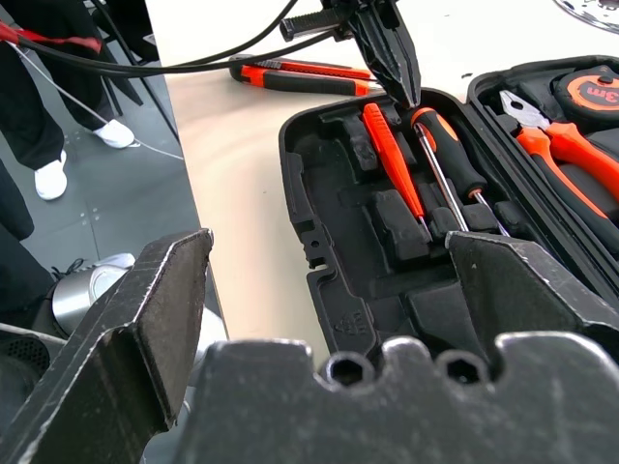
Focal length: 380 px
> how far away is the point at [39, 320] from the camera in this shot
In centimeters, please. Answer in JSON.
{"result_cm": 34.5}
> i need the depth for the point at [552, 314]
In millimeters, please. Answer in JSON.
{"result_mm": 64}
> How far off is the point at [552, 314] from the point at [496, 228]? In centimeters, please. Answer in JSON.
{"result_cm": 17.6}
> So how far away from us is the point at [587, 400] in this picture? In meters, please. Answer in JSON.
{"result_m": 0.046}
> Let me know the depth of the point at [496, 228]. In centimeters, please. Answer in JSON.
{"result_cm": 22.5}
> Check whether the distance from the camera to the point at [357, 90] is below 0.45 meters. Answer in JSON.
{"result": true}
